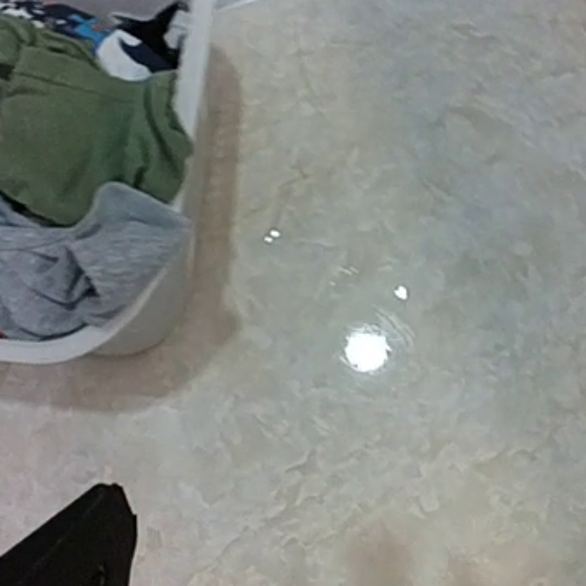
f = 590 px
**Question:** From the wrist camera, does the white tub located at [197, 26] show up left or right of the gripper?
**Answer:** I'm going with left.

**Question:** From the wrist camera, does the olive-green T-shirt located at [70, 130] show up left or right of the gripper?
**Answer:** I'm going with left.

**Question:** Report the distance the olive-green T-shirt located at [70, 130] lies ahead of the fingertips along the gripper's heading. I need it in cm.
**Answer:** Around 28.6 centimetres to go.

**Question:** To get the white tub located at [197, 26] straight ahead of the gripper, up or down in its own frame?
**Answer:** It's up in the gripper's frame.

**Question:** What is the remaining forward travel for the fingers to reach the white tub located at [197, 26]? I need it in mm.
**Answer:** Around 340 millimetres forward.

